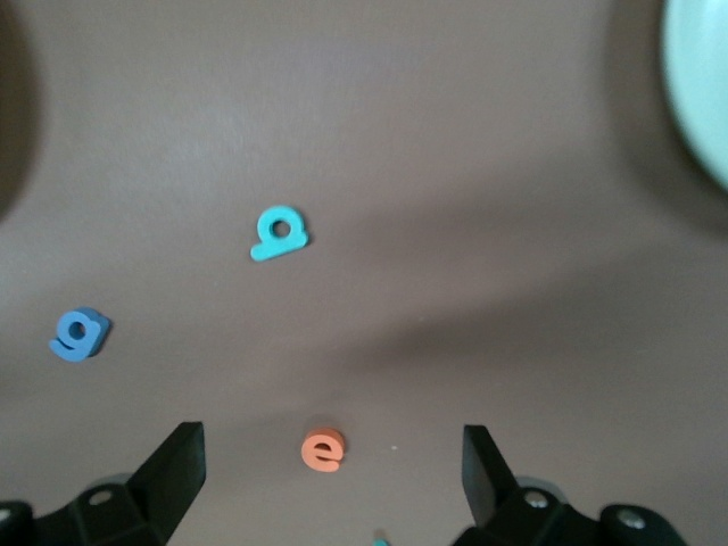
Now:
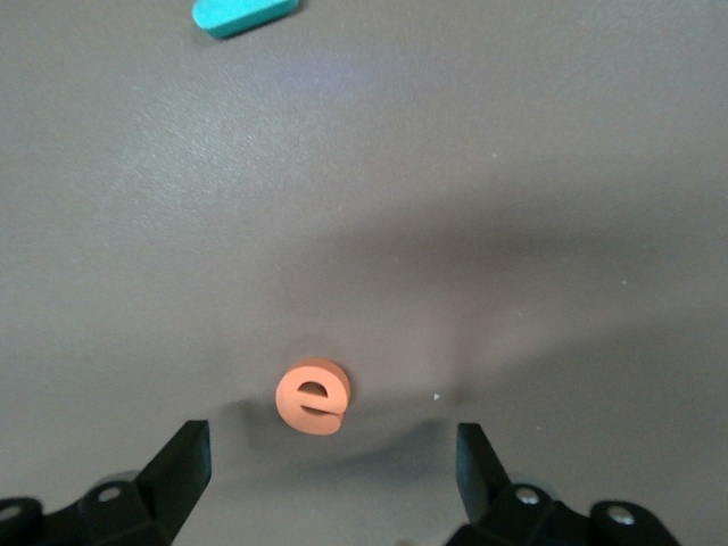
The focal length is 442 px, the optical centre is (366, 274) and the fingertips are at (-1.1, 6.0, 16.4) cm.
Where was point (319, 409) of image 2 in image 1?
[326, 457]
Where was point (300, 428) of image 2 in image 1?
[315, 468]
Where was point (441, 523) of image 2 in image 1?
[414, 517]
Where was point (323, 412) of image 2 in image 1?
[328, 459]
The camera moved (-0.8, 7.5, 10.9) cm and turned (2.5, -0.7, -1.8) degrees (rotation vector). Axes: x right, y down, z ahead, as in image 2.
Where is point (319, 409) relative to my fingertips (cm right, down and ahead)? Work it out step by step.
Match in image 1: (326, 457)
Lens distortion: small
Without the rotation = (326, 457) rotated by (-2.5, 0.7, 1.8) degrees = (325, 478)
Disparity in y = 478 - 409 = 69 px
Pixels from centre = 478 - 274 = 204 px
Depth = (focal length * move down - pixels from centre * move ahead) / disparity = (442 * 7.5 - 204 * 10.9) / 69 = (3315 - 2223.6) / 69 = 1091.4 / 69 = 15.8 cm
Right of the camera = (x - centre x) * depth / focal length = (319 - 366) * 15.8 / 442 = -1.7 cm
Down from the camera = (y - centre y) * depth / focal length = (409 - 274) * 15.8 / 442 = 4.8 cm
From the fingertips = (right, down, depth) - fingertips = (-1.7, 4.8, 15.8) - (-1.1, 6.0, 16.4) = (-0.6, -1.2, -0.6) cm
Between the fingers? maybe
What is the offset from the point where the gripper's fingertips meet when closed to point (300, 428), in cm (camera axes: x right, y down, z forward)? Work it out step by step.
Match in image 1: (315, 468)
Lens distortion: small
Without the rotation = (315, 468) rotated by (-2.5, 0.7, 1.8) degrees = (313, 490)
Disparity in y = 490 - 428 = 62 px
Pixels from centre = 490 - 274 = 216 px
Depth = (focal length * move down - pixels from centre * move ahead) / disparity = (442 * 7.5 - 216 * 10.9) / 62 = (3315 - 2354.4) / 62 = 960.6 / 62 = 15.5 cm
Right of the camera = (x - centre x) * depth / focal length = (300 - 366) * 15.5 / 442 = -2.3 cm
Down from the camera = (y - centre y) * depth / focal length = (428 - 274) * 15.5 / 442 = 5.4 cm
From the fingertips = (right, down, depth) - fingertips = (-2.3, 5.4, 15.5) - (-1.1, 6.0, 16.4) = (-1.2, -0.6, -0.9) cm
Between the fingers? yes
